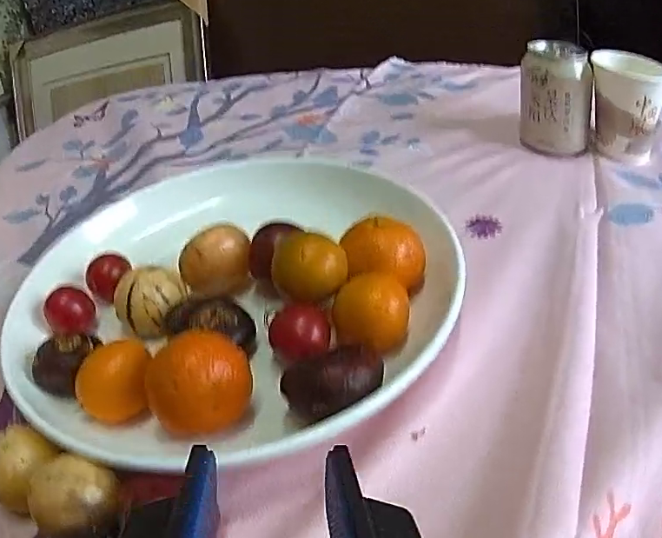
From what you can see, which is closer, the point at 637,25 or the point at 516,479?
the point at 516,479

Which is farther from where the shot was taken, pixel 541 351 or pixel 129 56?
pixel 129 56

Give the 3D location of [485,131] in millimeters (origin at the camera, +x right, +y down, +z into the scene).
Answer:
(147, -131, 483)

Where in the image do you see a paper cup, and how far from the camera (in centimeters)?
(630, 101), 37.9 centimeters

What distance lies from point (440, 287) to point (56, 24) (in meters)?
1.640

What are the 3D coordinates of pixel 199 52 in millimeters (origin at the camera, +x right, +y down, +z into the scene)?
(-307, -537, 1212)

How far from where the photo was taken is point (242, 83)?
0.667 meters

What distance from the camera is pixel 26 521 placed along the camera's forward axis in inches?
7.88

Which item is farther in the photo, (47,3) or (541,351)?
(47,3)

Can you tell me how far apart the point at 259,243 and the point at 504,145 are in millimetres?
278

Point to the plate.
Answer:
(269, 188)

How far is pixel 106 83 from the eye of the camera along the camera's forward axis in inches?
51.12

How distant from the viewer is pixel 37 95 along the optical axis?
134.8 centimetres

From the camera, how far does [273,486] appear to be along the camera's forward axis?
0.698 feet

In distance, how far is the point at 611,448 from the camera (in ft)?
0.652

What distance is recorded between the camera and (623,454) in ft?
0.639

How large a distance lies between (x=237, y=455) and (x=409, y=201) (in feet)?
0.650

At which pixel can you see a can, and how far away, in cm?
[556,96], 40.7 cm

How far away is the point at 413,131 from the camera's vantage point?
494 mm

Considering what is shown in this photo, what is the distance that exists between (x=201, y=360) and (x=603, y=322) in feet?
0.682
